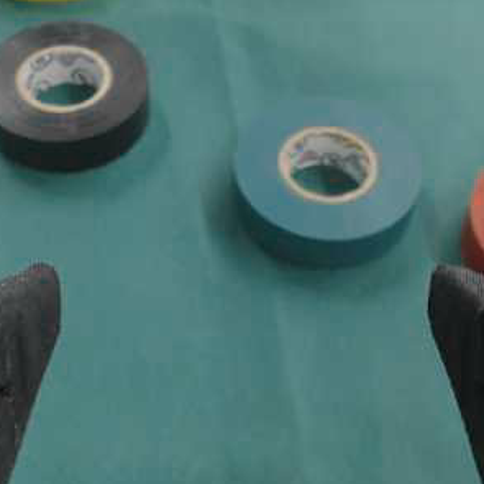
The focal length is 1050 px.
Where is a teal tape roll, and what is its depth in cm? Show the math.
Position in the image: (328, 179)
Opposite edges: (237, 182), (419, 182)
Size in the image = 419 - 237 = 182 px
Real size ≈ 6.8 cm
Depth = focal length · real size / size in the image = 1050 · 6.8 / 182 = 39.2 cm
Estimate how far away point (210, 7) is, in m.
0.47
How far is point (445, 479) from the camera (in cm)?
34.2
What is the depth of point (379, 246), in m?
0.39
